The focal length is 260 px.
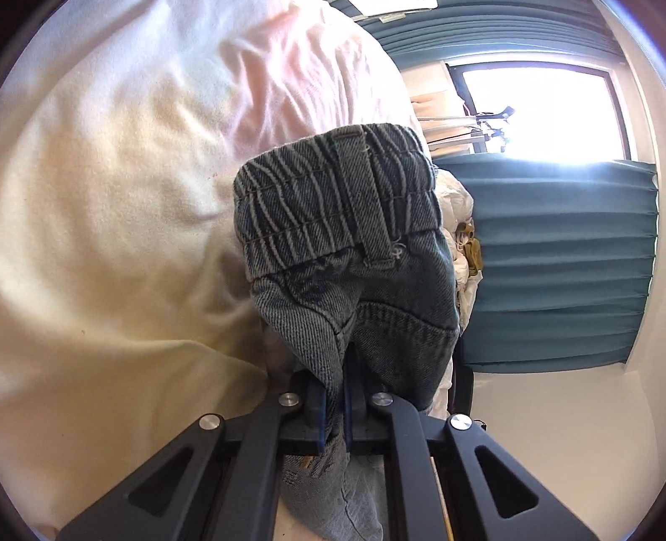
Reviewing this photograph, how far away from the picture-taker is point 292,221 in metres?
0.081

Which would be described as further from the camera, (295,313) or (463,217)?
(463,217)

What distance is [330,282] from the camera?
3.44 inches

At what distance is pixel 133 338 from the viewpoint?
0.067m

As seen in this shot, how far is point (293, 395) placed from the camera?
2.93 inches

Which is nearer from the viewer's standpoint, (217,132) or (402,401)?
(402,401)

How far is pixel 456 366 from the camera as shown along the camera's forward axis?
1.860 m

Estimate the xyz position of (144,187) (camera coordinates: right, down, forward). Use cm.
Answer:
(-7.0, -3.2, 7.3)

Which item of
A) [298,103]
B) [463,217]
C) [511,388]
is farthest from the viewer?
[511,388]

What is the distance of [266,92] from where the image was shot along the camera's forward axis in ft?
0.408

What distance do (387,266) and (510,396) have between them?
2213 millimetres

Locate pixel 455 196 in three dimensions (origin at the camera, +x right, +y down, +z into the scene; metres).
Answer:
(0.587, -0.361, 1.098)

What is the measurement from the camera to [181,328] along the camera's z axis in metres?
0.087

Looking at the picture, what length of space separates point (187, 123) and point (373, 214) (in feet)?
0.295

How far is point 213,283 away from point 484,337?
6.856ft

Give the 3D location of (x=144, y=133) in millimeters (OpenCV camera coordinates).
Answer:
(-71, -53, 67)

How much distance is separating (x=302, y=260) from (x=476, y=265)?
4.287ft

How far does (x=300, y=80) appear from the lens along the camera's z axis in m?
0.146

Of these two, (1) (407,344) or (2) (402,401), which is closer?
(2) (402,401)

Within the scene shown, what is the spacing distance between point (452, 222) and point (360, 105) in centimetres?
107.0

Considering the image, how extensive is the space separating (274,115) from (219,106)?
42mm

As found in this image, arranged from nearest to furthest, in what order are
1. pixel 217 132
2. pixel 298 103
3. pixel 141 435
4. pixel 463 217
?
pixel 141 435 < pixel 217 132 < pixel 298 103 < pixel 463 217

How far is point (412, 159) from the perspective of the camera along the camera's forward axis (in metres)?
0.078
